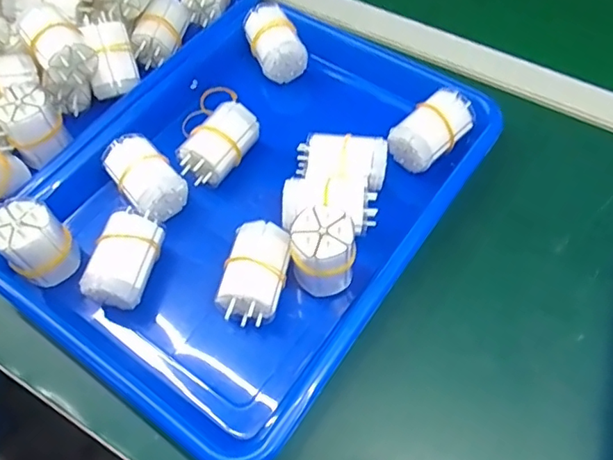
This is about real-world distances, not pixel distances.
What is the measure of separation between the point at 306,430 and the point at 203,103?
281mm

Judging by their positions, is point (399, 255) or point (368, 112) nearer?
point (399, 255)

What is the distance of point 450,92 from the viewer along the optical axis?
0.417 meters

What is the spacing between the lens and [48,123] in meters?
0.403

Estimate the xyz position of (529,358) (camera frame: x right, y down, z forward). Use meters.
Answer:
(0.144, 0.083, 0.351)

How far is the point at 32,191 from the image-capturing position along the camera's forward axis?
397 mm

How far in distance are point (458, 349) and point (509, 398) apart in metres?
0.042

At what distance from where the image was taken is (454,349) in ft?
1.162

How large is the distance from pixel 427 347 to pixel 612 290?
0.136 m

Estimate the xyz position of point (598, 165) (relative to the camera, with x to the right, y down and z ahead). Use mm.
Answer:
(231, -51, 430)

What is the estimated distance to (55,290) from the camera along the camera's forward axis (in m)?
0.381

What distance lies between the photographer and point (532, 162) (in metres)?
0.428

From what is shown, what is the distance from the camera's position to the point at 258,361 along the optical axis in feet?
1.161

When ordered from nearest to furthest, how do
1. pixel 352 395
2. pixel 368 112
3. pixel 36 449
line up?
pixel 352 395, pixel 368 112, pixel 36 449

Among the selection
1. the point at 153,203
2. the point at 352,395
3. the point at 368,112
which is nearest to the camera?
the point at 352,395

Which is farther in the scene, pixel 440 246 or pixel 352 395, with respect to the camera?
pixel 440 246

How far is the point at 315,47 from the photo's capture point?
496 millimetres

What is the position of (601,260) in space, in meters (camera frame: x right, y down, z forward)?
(0.208, 0.022, 0.384)

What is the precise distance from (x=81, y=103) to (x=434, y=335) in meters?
0.336

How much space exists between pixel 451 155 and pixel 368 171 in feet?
0.233

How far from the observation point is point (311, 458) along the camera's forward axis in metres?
0.325

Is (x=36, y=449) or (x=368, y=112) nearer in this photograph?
(x=368, y=112)

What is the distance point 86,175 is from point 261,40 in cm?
18.0
